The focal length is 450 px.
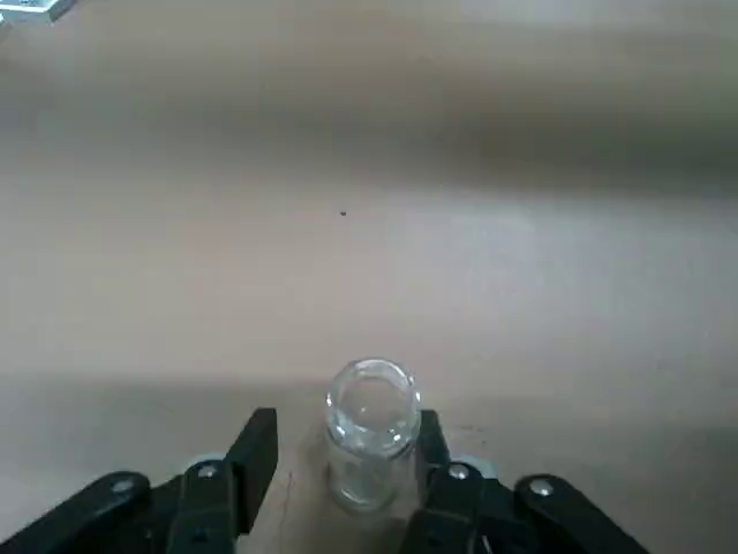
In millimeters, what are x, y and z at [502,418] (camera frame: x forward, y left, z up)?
(183, -54, -55)

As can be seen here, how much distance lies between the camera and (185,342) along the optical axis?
0.20 meters

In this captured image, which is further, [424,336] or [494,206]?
[494,206]

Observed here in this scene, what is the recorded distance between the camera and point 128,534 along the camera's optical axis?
0.10 m

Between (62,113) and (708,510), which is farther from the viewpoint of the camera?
(62,113)

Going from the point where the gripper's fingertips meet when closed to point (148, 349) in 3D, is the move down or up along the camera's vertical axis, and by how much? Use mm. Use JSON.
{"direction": "up", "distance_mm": 21}

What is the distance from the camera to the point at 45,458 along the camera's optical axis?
17.0 cm

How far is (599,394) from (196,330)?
0.589 feet

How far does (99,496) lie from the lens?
9.6 cm

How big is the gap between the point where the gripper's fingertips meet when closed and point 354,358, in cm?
4.5

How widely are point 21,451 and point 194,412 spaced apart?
0.213 ft

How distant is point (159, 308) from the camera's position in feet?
0.69

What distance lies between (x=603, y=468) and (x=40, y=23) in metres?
0.50

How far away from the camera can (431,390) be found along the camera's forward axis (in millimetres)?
190

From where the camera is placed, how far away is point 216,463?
11.0 cm

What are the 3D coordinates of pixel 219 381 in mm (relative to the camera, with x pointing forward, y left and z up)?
(190, 64, -42)

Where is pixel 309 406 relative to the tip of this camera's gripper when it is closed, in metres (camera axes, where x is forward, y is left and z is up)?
(0.028, 0.017, 0.000)

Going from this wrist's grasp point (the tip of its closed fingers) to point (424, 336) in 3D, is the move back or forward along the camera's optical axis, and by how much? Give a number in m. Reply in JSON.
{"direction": "forward", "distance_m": 0.049}

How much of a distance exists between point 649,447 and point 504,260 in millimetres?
104

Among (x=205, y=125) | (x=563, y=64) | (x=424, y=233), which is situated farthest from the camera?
(x=563, y=64)

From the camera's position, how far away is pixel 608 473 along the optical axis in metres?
0.17

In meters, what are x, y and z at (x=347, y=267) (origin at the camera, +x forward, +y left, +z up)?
(0.227, 0.012, 0.008)

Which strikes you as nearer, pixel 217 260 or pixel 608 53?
pixel 217 260

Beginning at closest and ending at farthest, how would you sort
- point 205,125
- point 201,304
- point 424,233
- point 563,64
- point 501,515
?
point 501,515
point 201,304
point 424,233
point 205,125
point 563,64

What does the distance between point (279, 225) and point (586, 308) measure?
16.2 cm

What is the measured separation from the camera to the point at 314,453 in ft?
0.57

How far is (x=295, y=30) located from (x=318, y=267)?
25.0 centimetres
